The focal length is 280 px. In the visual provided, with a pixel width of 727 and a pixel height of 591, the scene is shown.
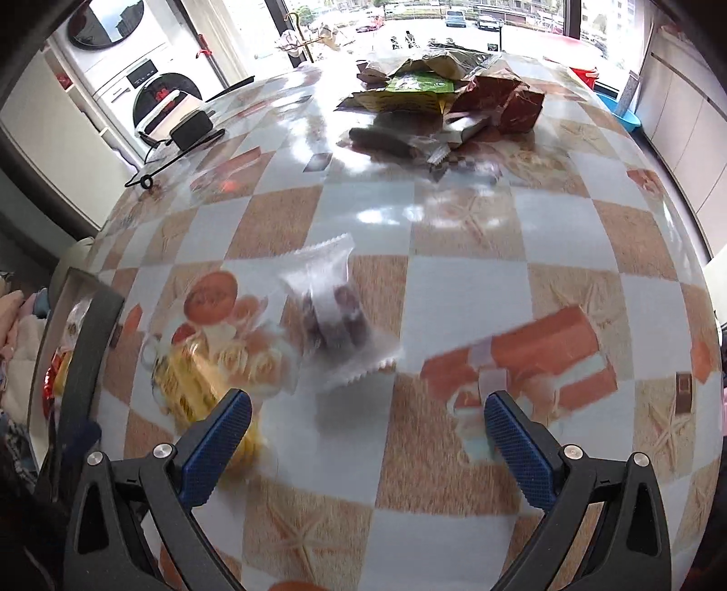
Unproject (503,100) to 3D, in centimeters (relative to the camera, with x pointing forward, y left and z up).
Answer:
(17.3, -12.0, 18.5)

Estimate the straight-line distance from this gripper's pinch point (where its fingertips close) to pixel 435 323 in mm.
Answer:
45

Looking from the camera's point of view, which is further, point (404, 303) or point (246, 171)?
point (246, 171)

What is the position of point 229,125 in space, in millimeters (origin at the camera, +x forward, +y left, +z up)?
(304, 198, 268)

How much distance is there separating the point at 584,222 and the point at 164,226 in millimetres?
369

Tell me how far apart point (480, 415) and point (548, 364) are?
0.04 m

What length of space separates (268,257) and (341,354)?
9.1cm

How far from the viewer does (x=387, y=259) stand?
152 mm

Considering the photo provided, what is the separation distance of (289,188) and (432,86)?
0.639 ft

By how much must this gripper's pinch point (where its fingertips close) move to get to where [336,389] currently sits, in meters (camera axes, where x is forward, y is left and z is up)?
(0.000, 0.015, -0.001)

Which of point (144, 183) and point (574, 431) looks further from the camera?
point (144, 183)

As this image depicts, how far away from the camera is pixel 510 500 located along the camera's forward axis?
9.2 centimetres

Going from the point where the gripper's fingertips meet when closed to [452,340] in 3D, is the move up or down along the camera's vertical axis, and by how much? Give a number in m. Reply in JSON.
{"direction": "up", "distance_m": 0.023}

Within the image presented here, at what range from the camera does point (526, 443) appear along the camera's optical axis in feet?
0.23

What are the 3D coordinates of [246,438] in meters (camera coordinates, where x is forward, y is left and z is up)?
(0.120, 0.060, -0.063)

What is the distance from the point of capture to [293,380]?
0.14 meters

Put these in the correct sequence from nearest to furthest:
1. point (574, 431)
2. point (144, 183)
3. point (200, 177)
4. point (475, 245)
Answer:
1. point (574, 431)
2. point (475, 245)
3. point (200, 177)
4. point (144, 183)

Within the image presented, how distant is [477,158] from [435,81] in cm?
15.6

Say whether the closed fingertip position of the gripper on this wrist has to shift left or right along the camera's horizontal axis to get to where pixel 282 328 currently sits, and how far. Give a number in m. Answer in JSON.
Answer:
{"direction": "left", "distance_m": 0.047}

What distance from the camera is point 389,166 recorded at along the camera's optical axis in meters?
0.18

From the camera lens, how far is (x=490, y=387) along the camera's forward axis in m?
0.12

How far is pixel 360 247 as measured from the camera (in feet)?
0.52

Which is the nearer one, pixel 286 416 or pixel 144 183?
pixel 286 416

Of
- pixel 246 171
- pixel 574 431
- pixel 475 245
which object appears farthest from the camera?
pixel 246 171

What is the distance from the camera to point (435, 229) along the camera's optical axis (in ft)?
0.50

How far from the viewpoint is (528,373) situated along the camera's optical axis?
0.11 metres

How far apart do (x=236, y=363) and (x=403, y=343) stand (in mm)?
94
